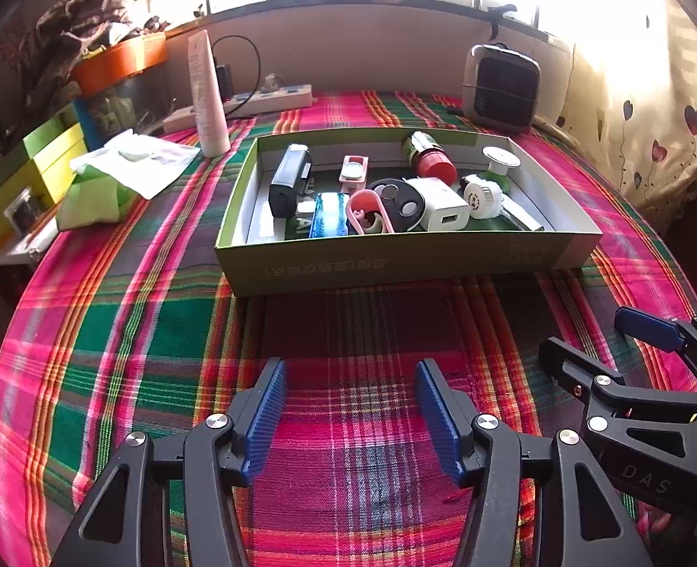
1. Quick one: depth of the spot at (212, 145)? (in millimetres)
Approximately 265 mm
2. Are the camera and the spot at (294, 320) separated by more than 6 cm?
Yes
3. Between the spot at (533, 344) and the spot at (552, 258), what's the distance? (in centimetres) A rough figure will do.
Approximately 6 cm
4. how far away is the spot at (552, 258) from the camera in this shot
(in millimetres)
Approximately 154 mm
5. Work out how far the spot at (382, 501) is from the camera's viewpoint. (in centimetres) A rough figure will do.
Approximately 9 cm
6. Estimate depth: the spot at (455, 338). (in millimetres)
Approximately 135 mm
